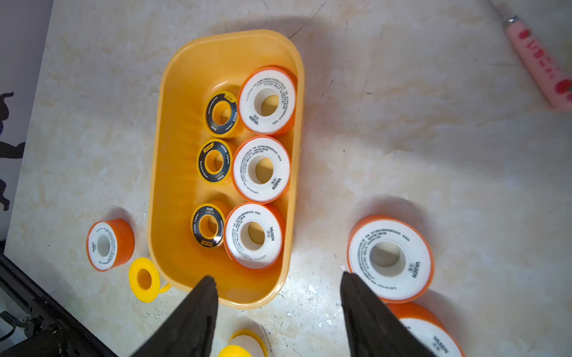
point (374, 339) depth (from camera) (millimetres): 67
point (291, 61) depth (from camera) (millimetres): 201
point (159, 312) depth (from camera) (millimetres): 300
point (218, 136) depth (from camera) (millimetres): 255
point (209, 146) depth (from camera) (millimetres): 259
point (242, 53) depth (from camera) (millimetres): 220
point (218, 136) distance from point (374, 339) (millimetres): 237
